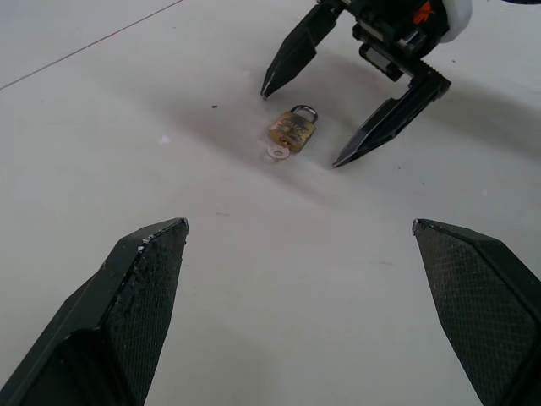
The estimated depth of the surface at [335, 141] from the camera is 23 centimetres.
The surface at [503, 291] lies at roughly 6 centimetres from the camera.
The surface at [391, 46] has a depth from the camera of 20 centimetres.
